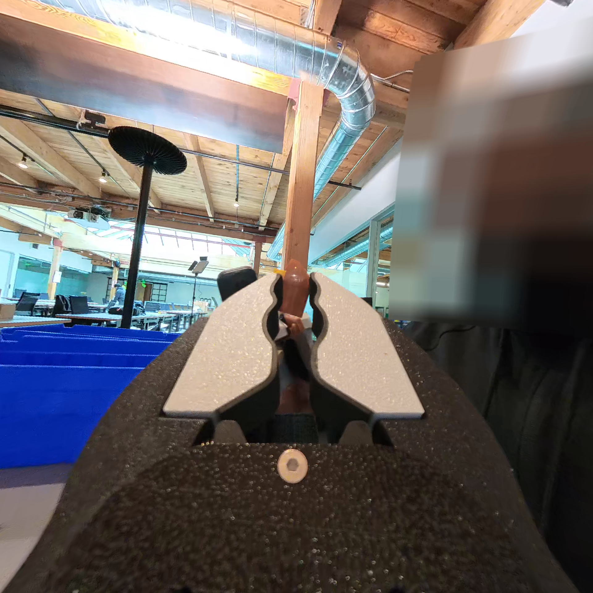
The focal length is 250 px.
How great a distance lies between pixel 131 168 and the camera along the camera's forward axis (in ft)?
14.160

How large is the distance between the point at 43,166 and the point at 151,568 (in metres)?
6.889

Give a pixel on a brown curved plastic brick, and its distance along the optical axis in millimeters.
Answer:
(292,290), 132 millimeters

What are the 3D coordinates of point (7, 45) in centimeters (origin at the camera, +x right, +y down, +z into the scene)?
(-197.7, -171.9, 170.4)

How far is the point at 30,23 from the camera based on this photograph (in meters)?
1.740

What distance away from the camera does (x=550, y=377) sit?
0.222 meters

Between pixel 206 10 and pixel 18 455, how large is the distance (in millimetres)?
2181

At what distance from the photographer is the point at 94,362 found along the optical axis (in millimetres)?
425

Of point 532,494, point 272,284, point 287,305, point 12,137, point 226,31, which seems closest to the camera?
point 272,284

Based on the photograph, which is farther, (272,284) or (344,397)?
(272,284)

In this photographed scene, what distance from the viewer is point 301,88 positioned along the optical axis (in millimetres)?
1914

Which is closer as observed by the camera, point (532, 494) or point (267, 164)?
point (532, 494)

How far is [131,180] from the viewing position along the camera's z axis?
14.934 feet

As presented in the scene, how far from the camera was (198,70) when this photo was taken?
194.5cm

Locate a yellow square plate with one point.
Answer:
[279, 271]

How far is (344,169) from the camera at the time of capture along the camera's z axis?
12.227 feet

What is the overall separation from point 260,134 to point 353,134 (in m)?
0.786

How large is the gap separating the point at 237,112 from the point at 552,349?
2504 mm

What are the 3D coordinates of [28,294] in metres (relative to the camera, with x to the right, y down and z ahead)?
(-4.974, -0.043, 4.624)
